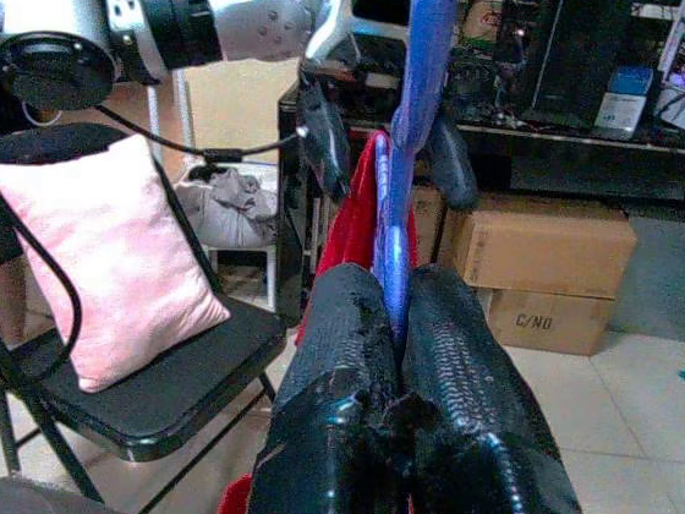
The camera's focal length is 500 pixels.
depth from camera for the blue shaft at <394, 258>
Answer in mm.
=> Approximately 81 millimeters.
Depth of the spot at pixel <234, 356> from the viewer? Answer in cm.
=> Somewhere near 86.8 centimeters.
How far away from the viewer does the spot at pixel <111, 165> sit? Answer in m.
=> That's 0.838 meters.
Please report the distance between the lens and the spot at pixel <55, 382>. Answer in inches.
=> Estimated at 32.1 inches.
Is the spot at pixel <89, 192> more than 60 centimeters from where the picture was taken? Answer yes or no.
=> Yes.
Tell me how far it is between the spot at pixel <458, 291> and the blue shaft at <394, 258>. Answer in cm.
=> 1.2 centimeters or so.
